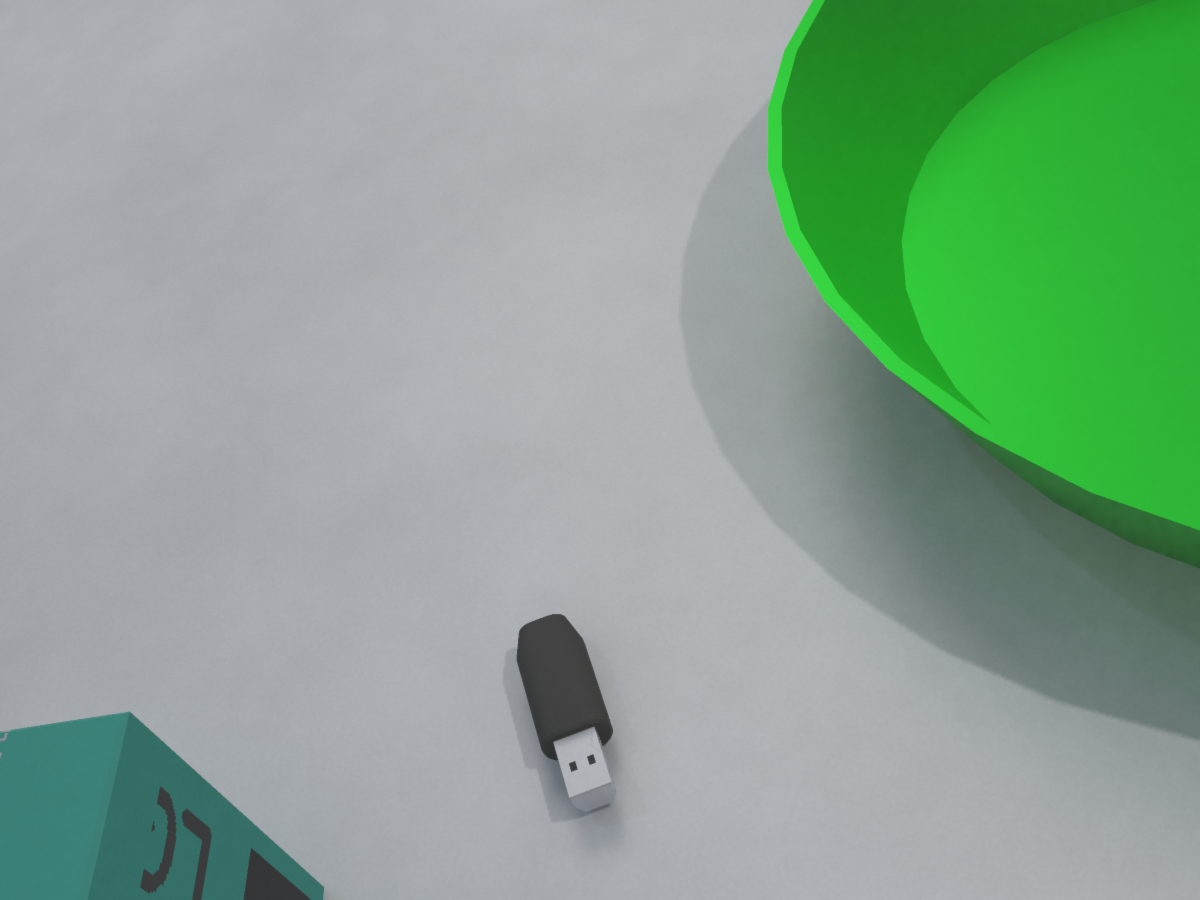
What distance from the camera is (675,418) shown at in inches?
11.14

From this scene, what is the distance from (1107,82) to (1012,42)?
27 mm

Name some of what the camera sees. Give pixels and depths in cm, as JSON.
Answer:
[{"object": "plug", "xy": [567, 707], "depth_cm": 23.1}]

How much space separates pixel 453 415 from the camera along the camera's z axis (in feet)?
0.982

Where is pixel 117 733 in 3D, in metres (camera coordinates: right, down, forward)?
(-0.067, 0.040, 0.174)

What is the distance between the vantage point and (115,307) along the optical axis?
1.168ft

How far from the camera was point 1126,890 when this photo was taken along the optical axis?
200 mm

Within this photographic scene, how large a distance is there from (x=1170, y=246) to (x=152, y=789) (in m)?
0.234

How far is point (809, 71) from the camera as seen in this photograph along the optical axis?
28.5 centimetres

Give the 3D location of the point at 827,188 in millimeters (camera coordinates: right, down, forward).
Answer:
(50, -58, 274)

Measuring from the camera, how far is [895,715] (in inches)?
8.93

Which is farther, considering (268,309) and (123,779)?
(268,309)

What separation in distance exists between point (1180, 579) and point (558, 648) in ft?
0.383

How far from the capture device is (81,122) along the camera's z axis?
1.397 ft

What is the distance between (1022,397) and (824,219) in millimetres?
56

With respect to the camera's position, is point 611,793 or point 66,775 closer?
point 66,775

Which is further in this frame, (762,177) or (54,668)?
(762,177)

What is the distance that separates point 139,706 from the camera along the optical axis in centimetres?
26.6
